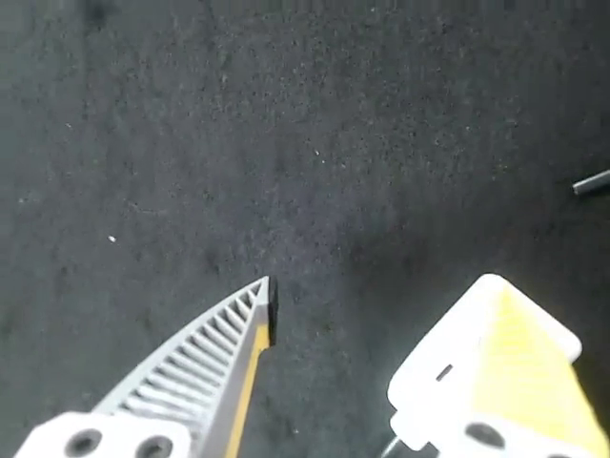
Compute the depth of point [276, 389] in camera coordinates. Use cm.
16.0
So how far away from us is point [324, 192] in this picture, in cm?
15.9
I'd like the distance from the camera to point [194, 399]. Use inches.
3.4
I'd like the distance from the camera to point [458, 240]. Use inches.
5.7
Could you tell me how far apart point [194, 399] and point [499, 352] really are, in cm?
6.7
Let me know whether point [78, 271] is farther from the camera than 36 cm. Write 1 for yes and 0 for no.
0
